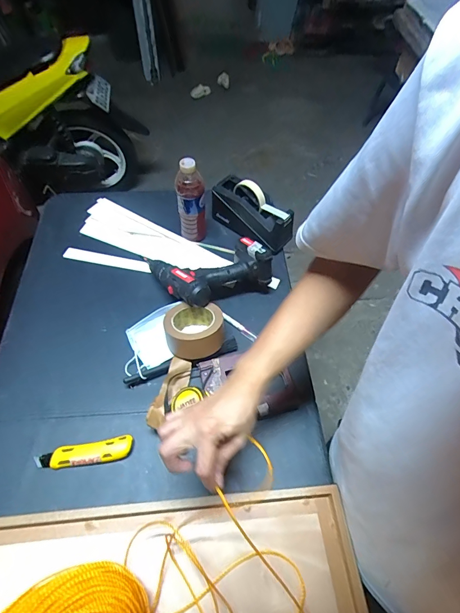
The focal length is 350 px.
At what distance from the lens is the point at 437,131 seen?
226mm

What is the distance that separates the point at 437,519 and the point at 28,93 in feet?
6.234

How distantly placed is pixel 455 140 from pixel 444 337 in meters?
0.131

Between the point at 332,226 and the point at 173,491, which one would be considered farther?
the point at 173,491

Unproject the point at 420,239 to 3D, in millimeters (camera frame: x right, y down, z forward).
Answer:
(150, -53, 275)

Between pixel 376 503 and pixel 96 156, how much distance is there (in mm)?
1883

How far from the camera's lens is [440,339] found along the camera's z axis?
0.258m

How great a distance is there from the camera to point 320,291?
43.9 cm

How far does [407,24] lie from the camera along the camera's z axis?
5.370ft

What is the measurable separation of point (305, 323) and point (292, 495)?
0.276 meters

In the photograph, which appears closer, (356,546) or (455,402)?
(455,402)

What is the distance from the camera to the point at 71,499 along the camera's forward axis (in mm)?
530

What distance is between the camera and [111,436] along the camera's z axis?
60.0cm

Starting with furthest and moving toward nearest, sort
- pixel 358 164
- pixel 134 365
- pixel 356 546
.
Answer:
pixel 134 365 → pixel 356 546 → pixel 358 164

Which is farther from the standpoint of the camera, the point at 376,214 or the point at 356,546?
the point at 356,546

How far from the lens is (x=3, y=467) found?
566 millimetres

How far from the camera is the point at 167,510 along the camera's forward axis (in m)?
0.520

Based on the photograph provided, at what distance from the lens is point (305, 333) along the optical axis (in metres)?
0.446

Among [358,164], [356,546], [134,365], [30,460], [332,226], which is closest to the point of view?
[358,164]

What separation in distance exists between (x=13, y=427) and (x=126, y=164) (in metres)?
1.688

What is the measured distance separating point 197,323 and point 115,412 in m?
0.223

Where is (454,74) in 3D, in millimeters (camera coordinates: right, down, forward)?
(137, -142, 214)

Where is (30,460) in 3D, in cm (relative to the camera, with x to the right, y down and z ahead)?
(-32.9, 25.3, 57.6)
